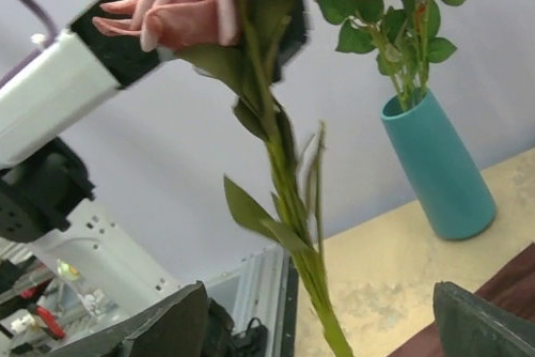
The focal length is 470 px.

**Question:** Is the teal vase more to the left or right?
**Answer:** right

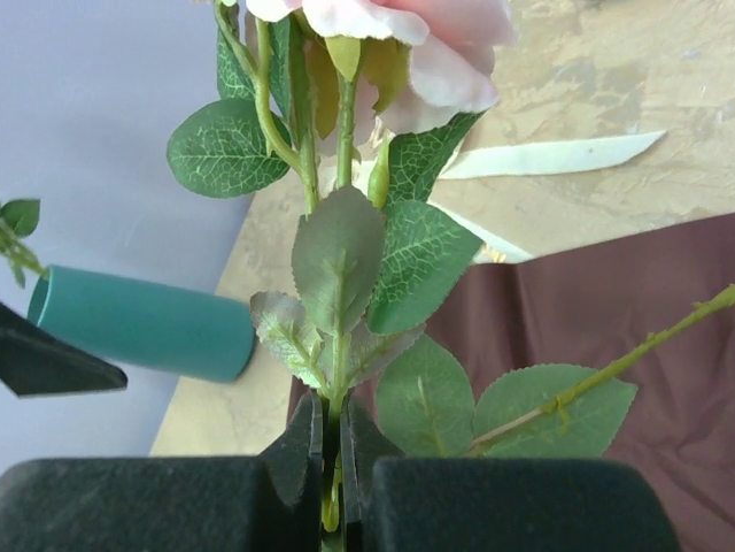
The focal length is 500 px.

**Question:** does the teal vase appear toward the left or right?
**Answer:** left

